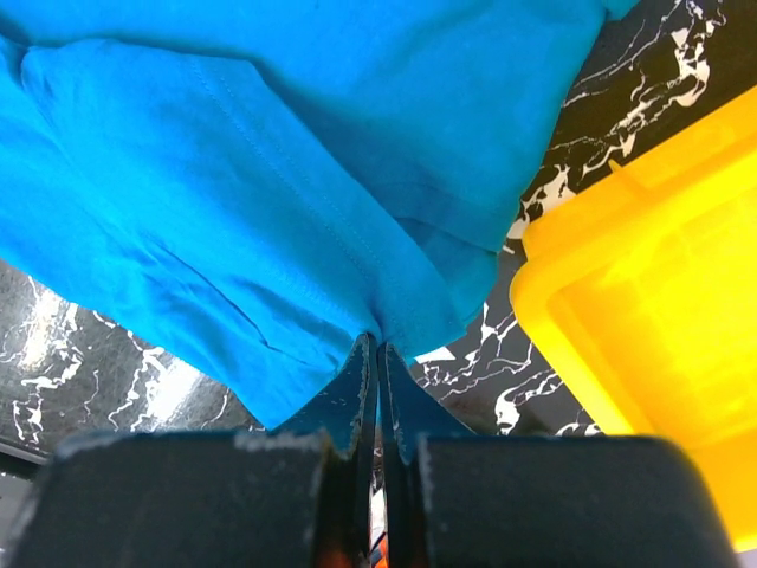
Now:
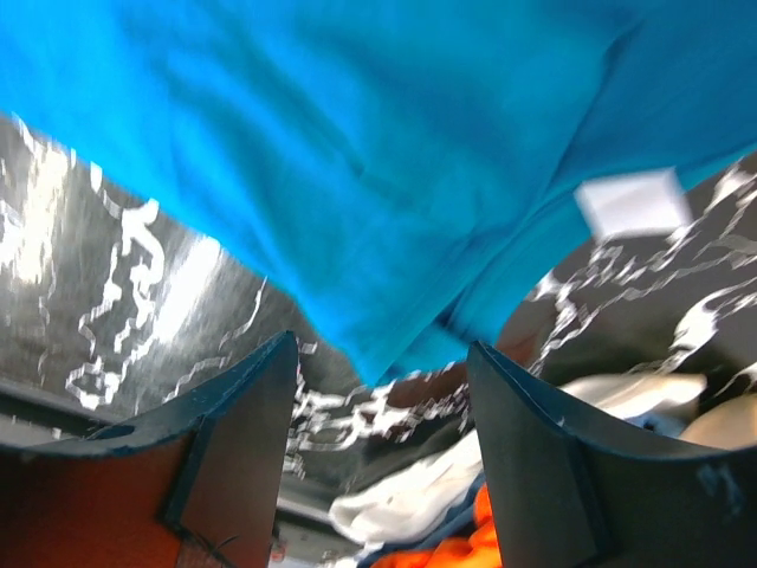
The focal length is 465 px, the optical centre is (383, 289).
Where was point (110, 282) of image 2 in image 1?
[132, 390]
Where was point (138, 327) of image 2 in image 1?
[148, 417]
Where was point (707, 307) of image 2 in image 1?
[507, 398]
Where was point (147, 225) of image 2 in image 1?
[157, 357]
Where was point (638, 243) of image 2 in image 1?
[446, 364]
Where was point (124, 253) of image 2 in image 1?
[143, 370]
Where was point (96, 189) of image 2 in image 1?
[128, 339]
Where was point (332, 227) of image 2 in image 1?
[261, 361]
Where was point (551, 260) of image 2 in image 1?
hidden
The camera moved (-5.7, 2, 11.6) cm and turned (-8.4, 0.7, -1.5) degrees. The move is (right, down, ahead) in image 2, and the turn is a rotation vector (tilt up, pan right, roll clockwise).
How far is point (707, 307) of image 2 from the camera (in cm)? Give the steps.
Match in image 1: (507, 398)
Lens distortion: small
Corrected for the turn = (507, 398) rotated by (8.4, -0.7, 1.5) degrees = (496, 331)
Parallax in x = 496 - 707 = -211 px
Pixels from centre = 496 - 383 = 113 px
Depth = (focal length * move right - pixels from centre * move ahead) / parallax = (465 * (-5.7) - 113 * 11.6) / (-211) = (-2650.5 - 1310.8) / (-211) = -3961.3 / (-211) = 18.8 cm
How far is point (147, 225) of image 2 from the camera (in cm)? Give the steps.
Match in image 1: (157, 357)
Lens distortion: small
Corrected for the turn = (157, 357) rotated by (8.4, -0.7, 1.5) degrees = (151, 283)
Parallax in y = 283 - 225 = 58 px
Pixels from centre = 283 - 289 = -6 px
Depth = (focal length * move down - pixels from centre * move ahead) / parallax = (465 * 2 - (-6) * 11.6) / 58 = (930 - (-69.6)) / 58 = 999.6 / 58 = 17.2 cm
